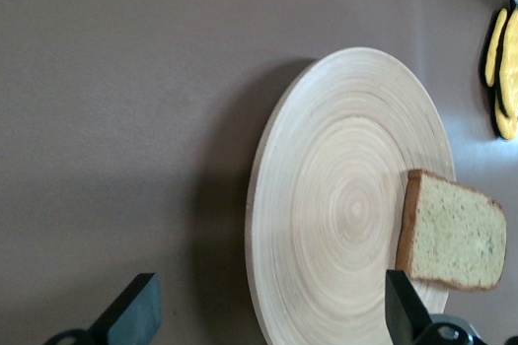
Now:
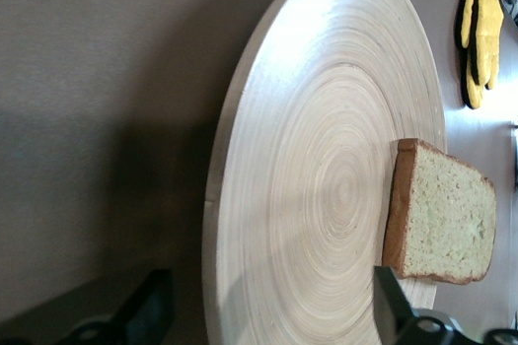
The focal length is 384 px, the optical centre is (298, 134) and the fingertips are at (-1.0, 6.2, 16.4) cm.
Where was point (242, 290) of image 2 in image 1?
[273, 279]
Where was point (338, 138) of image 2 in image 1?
[350, 169]
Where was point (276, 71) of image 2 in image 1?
[293, 127]
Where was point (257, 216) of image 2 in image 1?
[282, 226]
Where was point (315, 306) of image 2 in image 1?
[333, 291]
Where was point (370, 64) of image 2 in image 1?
[375, 114]
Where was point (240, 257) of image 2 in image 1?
[270, 256]
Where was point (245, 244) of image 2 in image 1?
[274, 247]
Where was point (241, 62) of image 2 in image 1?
[267, 124]
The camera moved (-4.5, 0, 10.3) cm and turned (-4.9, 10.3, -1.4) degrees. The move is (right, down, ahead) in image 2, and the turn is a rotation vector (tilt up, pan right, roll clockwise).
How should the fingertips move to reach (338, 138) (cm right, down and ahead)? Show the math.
In image 1: (350, 169)
Lens distortion: small
Without the rotation = (350, 169) rotated by (4.9, -10.3, 1.4) degrees = (280, 136)
Shift in x = 280 - 338 = -58 px
Pixels from centre = 280 - 298 = -18 px
Depth = (focal length · move right - pixels from centre · move ahead) / shift = (384 · (-4.5) - (-18) · 10.3) / (-58) = (-1728 - (-185.4)) / (-58) = -1542.6 / (-58) = 26.6 cm
Right of the camera = (x - centre x) · depth / focal length = (338 - 298) · 26.6 / 384 = 2.8 cm
Down from the camera = (y - centre y) · depth / focal length = (138 - 134) · 26.6 / 384 = 0.3 cm
Offset = (right, down, depth) - fingertips = (2.8, 0.3, 26.6) - (-1.0, 6.2, 16.4) = (3.8, -5.9, 10.2) cm
Would the fingertips close on that exact spot? no
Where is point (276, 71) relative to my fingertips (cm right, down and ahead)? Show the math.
In image 1: (293, 127)
Lens distortion: small
Without the rotation = (293, 127) rotated by (4.9, -10.3, 1.4) degrees = (223, 93)
Shift in x = 223 - 276 = -53 px
Pixels from centre = 223 - 298 = -75 px
Depth = (focal length · move right - pixels from centre · move ahead) / shift = (384 · (-4.5) - (-75) · 10.3) / (-53) = (-1728 - (-772.5)) / (-53) = -955.5 / (-53) = 18.0 cm
Right of the camera = (x - centre x) · depth / focal length = (276 - 298) · 18.0 / 384 = -1.0 cm
Down from the camera = (y - centre y) · depth / focal length = (71 - 134) · 18.0 / 384 = -3.0 cm
Offset = (right, down, depth) - fingertips = (-1.0, -3.0, 18.0) - (-1.0, 6.2, 16.4) = (0.0, -9.2, 1.6) cm
Would the fingertips close on that exact spot? no
